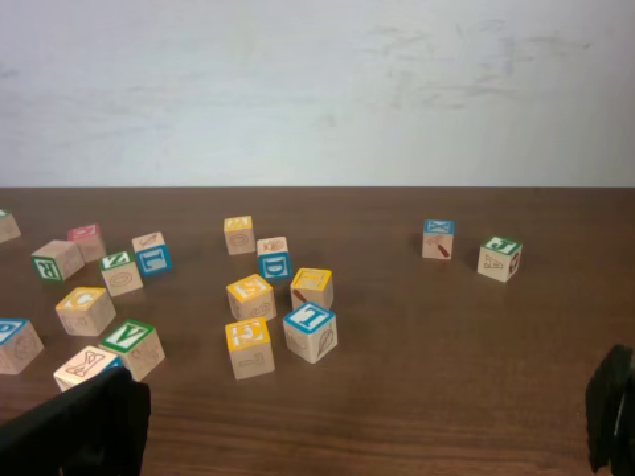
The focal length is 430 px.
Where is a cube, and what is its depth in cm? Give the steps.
Location: (248, 335)
Opposite edges: (243, 320), (256, 374)
Size in pixels = √((256 − 243)² + (374 − 320)²) = 56 px
Actual size ≈ 4.1 cm
Depth = focal length × actual size / size in pixels = 430 × 4.1 / 56 = 31.5 cm
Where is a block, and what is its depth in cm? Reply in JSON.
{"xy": [7, 345], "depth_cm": 32.3}
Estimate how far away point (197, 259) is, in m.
0.47
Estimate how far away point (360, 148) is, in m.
0.60
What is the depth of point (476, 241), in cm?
48.2
